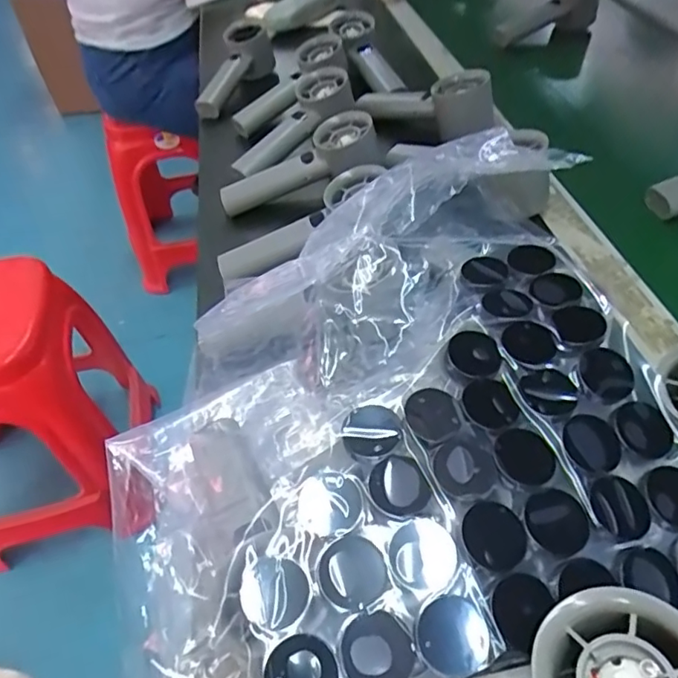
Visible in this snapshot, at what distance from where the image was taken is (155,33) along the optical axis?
4.058 ft

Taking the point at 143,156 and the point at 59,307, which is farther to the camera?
the point at 143,156

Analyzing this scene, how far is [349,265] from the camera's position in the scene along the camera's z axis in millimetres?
364

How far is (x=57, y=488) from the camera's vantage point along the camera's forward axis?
51.06 inches

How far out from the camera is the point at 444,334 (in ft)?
1.040

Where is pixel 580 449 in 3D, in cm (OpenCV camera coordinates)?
(11.8, 5.4, 26.8)

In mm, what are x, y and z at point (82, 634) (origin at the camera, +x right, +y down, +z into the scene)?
(-504, 581, 1082)

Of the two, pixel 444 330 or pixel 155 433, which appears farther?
pixel 155 433

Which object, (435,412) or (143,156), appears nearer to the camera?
(435,412)

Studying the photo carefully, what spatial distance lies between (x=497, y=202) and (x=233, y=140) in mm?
375

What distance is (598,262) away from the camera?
0.435 meters

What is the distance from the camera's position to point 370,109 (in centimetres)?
58.1

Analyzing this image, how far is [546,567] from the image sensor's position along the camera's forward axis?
23.7 cm

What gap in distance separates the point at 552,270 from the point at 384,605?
0.222 m

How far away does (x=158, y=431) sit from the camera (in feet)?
1.208

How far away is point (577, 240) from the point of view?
452 millimetres

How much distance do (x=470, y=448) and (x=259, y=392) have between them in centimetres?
16.5

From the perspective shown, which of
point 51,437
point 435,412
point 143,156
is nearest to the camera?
point 435,412

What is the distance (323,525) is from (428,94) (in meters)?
0.466

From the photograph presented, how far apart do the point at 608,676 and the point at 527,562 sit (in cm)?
5.2

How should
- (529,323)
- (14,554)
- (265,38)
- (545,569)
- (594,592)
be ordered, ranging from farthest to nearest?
(14,554) → (265,38) → (529,323) → (545,569) → (594,592)

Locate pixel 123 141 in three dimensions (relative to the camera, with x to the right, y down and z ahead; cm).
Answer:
(-50.1, -45.8, 127.1)

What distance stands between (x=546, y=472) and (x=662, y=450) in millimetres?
63
